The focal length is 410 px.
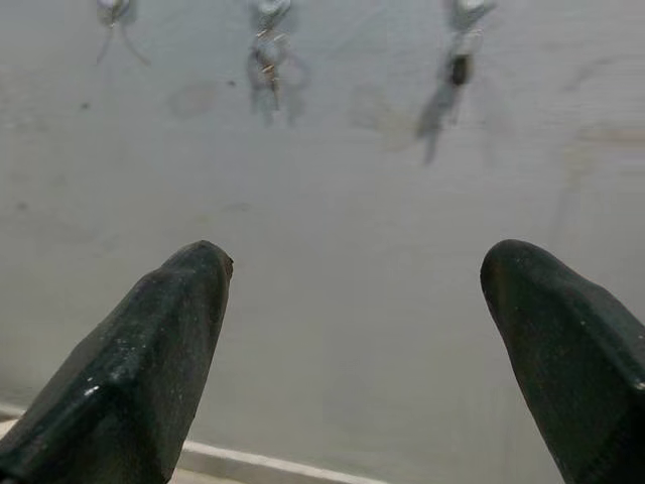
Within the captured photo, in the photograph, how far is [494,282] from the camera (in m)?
0.097

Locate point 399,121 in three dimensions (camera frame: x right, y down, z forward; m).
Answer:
(0.099, -0.146, 0.520)

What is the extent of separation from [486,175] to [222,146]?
36.5 centimetres

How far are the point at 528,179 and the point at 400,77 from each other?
0.208 metres

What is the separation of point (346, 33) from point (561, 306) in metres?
0.488

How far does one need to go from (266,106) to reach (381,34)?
0.171 meters

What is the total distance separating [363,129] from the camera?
0.535 metres

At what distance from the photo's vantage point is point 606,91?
0.457 m

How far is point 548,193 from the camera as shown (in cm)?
51.9

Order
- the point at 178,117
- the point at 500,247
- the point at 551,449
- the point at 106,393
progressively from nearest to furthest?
the point at 106,393 < the point at 551,449 < the point at 500,247 < the point at 178,117

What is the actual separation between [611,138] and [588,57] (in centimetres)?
9.9

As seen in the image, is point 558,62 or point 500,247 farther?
point 558,62

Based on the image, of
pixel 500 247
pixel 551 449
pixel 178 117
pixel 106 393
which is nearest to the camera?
pixel 106 393

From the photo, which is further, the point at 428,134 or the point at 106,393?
the point at 428,134

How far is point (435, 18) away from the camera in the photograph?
460 mm

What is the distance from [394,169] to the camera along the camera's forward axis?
1.803 ft

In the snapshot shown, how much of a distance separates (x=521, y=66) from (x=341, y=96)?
0.212 metres

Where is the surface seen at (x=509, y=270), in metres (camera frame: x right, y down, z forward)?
(0.042, 0.008, 0.090)

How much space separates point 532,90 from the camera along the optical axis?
0.471 meters

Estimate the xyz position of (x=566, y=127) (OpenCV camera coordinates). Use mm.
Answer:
(291, -129, 482)

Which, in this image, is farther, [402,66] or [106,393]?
[402,66]

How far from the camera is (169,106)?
0.580m

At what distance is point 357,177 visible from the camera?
0.566m
